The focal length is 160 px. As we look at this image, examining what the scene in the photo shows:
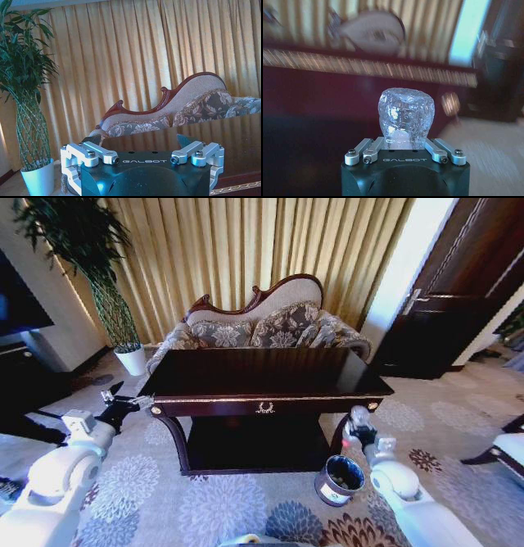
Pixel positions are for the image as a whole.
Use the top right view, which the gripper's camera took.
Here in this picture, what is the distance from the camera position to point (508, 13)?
147.5 centimetres

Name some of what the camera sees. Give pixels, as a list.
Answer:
- crumpled clear plastic bottle [405,116]
